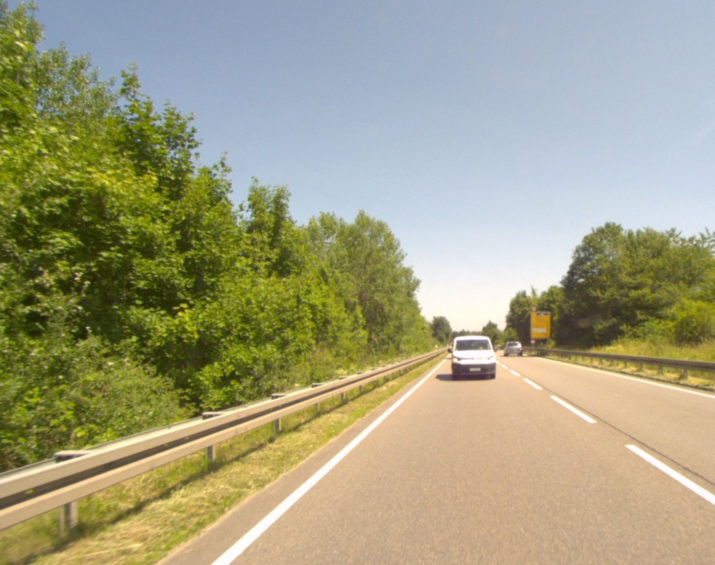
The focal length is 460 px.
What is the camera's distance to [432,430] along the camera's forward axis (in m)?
8.43

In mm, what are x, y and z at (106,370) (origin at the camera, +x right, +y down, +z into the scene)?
(-4081, 1566, 8911)

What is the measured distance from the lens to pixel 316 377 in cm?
1650

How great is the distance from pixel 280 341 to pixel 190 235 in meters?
5.29

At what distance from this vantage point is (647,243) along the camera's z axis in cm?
3590

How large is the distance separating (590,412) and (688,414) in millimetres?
1918

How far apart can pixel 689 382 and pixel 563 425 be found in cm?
847

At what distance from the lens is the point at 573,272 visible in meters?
40.4

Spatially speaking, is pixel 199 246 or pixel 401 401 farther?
pixel 401 401

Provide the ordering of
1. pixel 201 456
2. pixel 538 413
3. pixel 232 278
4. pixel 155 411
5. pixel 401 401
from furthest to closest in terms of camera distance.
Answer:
pixel 232 278 → pixel 401 401 → pixel 538 413 → pixel 155 411 → pixel 201 456

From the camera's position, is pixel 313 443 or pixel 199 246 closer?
pixel 313 443

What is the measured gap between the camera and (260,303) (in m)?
12.8

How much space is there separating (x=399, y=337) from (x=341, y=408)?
31.3 meters

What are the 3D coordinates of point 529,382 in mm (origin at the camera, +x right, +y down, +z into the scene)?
(6384, 3631, 16019)

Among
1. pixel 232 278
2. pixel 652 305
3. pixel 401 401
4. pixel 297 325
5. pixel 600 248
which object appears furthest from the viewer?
pixel 600 248

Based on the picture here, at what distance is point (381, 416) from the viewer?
1040 centimetres

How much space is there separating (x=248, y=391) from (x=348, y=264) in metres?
28.6

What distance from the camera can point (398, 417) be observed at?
10138 millimetres

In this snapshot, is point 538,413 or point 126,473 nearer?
point 126,473

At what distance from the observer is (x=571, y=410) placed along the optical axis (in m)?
9.28

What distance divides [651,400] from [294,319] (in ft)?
37.1

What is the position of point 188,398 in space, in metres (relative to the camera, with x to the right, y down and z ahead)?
(-3.46, 2.52, 10.73)

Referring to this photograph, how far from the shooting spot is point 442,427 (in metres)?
8.60
